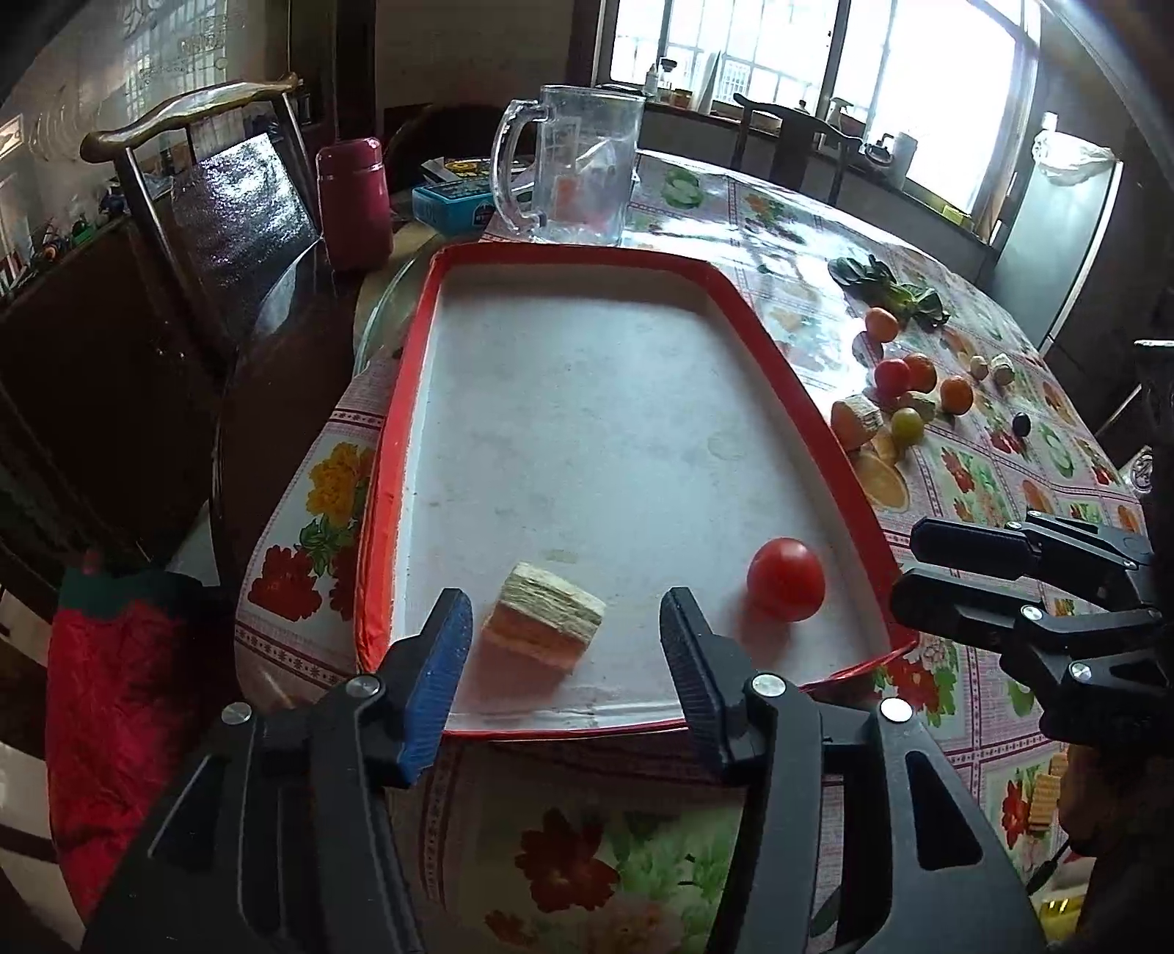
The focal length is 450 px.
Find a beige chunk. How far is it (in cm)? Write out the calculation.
Position in the image: (544, 617)
Edges: (499, 597), (590, 641)
Span in the image = sqrt((590 - 499)^2 + (641 - 597)^2) = 101 px
Actual span: about 3.2 cm
Distance = focal length * actual span / span in the image = 450 * 3.2 / 101 = 14.3 cm
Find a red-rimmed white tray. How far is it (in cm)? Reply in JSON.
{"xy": [596, 415], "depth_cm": 22.9}
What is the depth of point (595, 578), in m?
0.17
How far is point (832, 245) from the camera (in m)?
0.44
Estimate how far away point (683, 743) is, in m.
0.14
